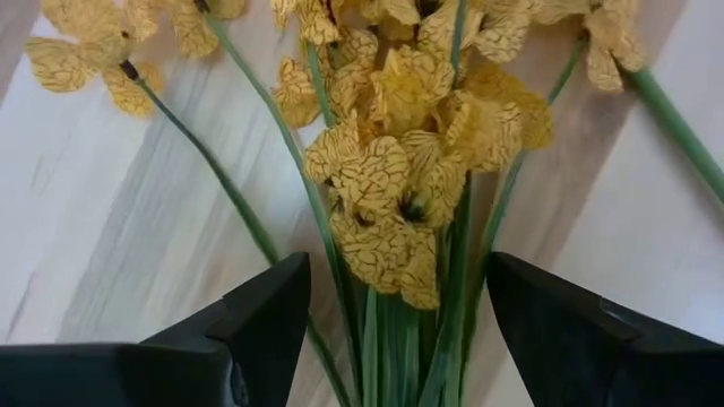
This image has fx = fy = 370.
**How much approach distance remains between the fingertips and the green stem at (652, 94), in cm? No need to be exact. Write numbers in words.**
Two centimetres

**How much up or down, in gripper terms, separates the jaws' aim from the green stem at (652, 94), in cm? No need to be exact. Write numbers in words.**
Up five centimetres

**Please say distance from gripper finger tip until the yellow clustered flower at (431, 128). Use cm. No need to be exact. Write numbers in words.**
Four centimetres

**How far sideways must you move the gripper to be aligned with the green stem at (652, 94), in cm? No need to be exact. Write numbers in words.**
Right eight centimetres

